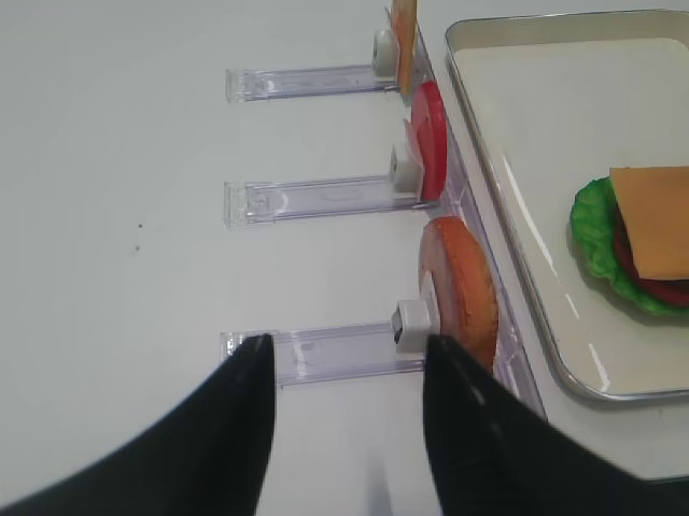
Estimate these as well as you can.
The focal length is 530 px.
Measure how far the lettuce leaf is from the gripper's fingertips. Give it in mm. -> 305
